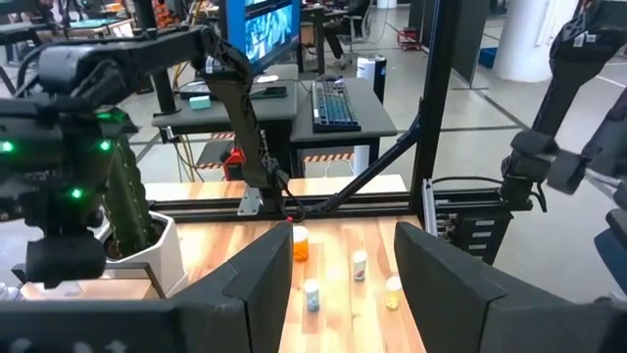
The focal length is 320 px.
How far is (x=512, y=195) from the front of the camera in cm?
76.0

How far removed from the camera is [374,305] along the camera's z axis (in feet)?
1.905

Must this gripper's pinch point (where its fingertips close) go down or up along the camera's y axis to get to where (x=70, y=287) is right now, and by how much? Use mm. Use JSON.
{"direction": "down", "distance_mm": 140}

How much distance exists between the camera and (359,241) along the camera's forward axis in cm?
71.5

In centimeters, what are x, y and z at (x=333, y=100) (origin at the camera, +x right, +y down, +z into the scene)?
(6.5, -29.4, 118.5)

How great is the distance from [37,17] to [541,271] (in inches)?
187.67

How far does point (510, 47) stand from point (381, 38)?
7.334 ft

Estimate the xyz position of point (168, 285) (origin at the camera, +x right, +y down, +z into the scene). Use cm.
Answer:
(-27.0, 19.4, 57.7)

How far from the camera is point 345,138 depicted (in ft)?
3.329

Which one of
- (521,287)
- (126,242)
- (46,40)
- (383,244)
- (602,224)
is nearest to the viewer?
(521,287)

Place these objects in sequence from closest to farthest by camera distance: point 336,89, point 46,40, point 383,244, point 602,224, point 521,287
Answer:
point 521,287 → point 383,244 → point 336,89 → point 602,224 → point 46,40

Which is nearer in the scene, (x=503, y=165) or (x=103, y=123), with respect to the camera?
(x=103, y=123)

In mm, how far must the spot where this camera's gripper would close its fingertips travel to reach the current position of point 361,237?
631

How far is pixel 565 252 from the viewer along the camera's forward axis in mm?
1697

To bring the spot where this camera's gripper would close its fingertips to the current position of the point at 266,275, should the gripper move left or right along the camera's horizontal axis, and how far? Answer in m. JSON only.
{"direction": "left", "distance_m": 0.021}

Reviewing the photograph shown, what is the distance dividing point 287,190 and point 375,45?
16.843ft

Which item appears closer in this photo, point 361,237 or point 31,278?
point 31,278

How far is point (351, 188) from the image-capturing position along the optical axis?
2.444 ft

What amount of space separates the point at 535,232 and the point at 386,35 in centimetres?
454.6

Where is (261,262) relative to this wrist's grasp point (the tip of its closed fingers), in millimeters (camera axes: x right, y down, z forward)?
(-23, 0, -36)

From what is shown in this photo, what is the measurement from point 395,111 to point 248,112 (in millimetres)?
2891

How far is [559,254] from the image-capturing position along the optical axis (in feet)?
5.534

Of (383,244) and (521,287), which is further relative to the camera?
(383,244)

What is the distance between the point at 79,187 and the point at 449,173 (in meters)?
2.360

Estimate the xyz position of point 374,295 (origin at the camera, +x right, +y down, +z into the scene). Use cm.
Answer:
(11.0, 21.9, 59.7)

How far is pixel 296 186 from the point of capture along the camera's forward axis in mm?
889

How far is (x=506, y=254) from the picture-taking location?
1708mm
